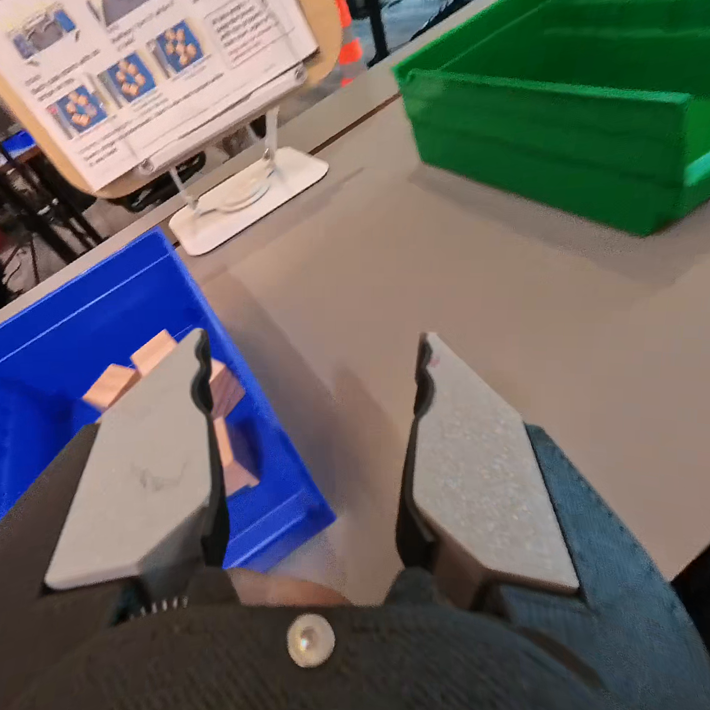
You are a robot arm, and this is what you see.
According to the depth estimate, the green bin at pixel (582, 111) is 28.8 cm from the camera.
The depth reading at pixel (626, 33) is 43.0 cm.
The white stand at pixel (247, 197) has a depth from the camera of 54.6 cm.
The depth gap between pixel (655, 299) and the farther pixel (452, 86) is 7.7 cm.
